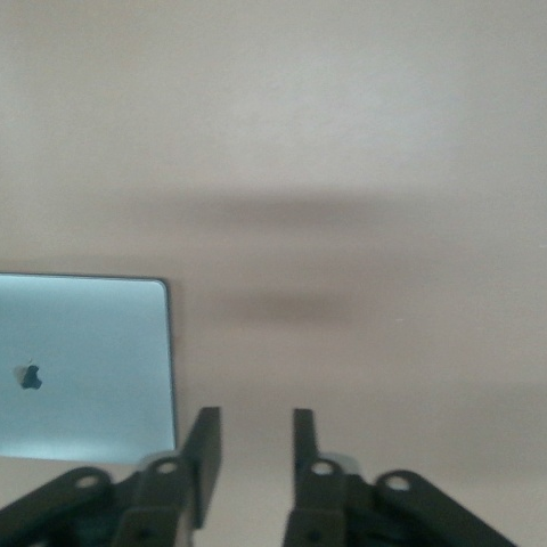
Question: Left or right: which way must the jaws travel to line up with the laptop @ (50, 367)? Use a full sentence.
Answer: From the hand's current position, the laptop @ (50, 367) is to the left.

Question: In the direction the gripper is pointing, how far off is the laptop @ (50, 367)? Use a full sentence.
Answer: Along the gripper's pointing direction, the laptop @ (50, 367) lies ahead of the fingertips by 28.9 cm.

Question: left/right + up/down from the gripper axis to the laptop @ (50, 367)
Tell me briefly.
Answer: Move 23.4 cm left and 7.0 cm down.

